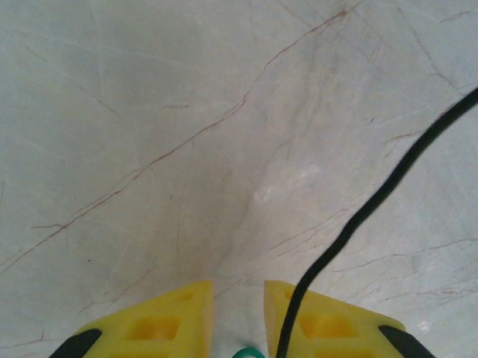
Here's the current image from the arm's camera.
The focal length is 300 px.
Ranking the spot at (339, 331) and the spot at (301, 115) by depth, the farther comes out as the spot at (301, 115).
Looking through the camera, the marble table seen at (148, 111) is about 0.077 metres away.
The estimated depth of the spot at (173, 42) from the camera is 0.073 metres.
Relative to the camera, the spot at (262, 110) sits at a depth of 0.086 metres.
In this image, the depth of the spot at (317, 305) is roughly 0.072 metres.
